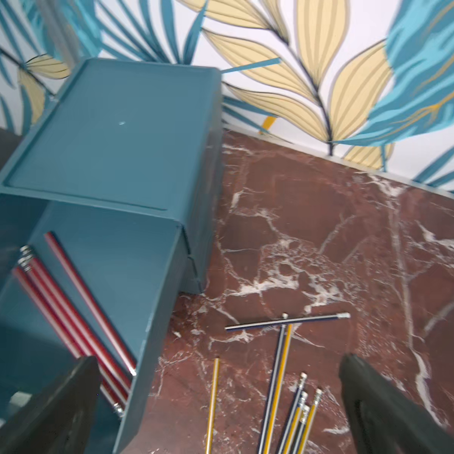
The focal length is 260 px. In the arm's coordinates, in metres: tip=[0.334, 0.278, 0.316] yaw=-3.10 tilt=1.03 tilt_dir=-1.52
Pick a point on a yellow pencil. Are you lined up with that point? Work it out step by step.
Yellow pencil: at (212, 402)
Going straight down, the gripper lands at: (221, 389)
Gap right in the picture ~ -0.012 m
Gap up in the picture ~ -0.014 m
Picture right, in the arm's axes = (cos(yaw), sin(yaw)) = (cos(-3.10), sin(-3.10)) = (-0.999, -0.042)
Picture up, in the arm's axes = (-sin(yaw), cos(yaw)) = (0.042, -0.999)
Move = gap right * picture right + gap up * picture up = -0.012 * (-0.999, -0.042) + (-0.014) * (0.042, -0.999) = (0.011, 0.014) m
Target = tip + move = (0.334, 0.278) + (0.011, 0.014) = (0.345, 0.292) m
Length of the move = sqrt(0.011**2 + 0.014**2) = 0.018 m
Lined up (within 0.02 m)? 0.018 < 0.02, so yes
